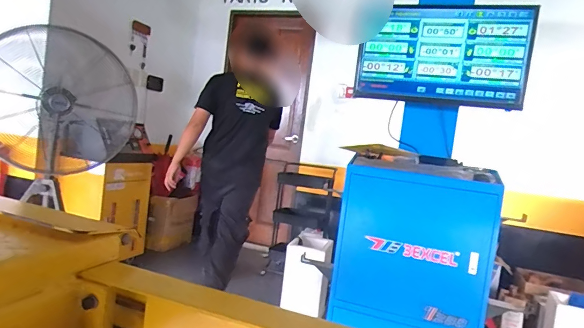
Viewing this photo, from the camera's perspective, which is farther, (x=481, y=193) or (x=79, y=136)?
(x=79, y=136)

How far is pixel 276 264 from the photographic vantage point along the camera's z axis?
2.784 meters

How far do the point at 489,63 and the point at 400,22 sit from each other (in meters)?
0.416

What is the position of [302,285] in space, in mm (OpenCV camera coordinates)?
(55, 657, 2056)

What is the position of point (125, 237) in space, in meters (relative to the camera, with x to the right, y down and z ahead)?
(-0.299, 0.132, 0.689)

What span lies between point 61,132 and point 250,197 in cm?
103.6

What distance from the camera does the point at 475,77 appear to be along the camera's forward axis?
162.7 cm

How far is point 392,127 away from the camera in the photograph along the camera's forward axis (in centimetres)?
179.5

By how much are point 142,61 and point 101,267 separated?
7.686 feet

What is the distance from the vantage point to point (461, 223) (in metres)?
1.448

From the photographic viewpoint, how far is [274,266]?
2785mm

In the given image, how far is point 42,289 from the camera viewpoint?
0.537 metres

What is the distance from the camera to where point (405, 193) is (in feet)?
4.946

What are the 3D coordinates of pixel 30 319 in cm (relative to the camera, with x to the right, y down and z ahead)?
(-36.0, 21.4, 52.6)

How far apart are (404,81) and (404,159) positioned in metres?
0.356

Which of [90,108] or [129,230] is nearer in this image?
[129,230]

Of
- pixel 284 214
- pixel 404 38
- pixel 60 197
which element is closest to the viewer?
pixel 404 38

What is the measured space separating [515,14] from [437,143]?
0.613m

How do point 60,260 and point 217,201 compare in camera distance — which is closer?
point 60,260

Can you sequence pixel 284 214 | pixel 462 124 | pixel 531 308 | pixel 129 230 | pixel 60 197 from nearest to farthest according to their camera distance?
1. pixel 129 230
2. pixel 60 197
3. pixel 531 308
4. pixel 462 124
5. pixel 284 214

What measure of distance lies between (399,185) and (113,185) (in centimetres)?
165.7

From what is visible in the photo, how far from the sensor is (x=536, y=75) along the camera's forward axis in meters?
2.375

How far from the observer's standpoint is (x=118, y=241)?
66.8cm
